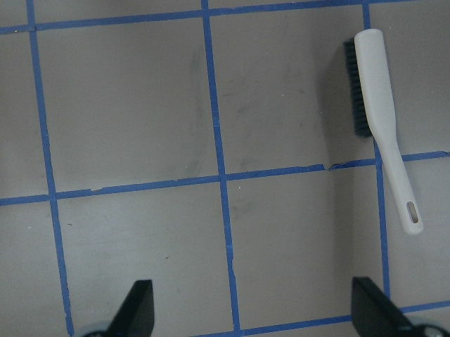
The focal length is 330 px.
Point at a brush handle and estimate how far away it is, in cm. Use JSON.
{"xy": [369, 42], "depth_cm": 42.8}
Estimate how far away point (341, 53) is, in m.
0.480
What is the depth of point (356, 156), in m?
0.491
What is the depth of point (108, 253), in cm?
47.5
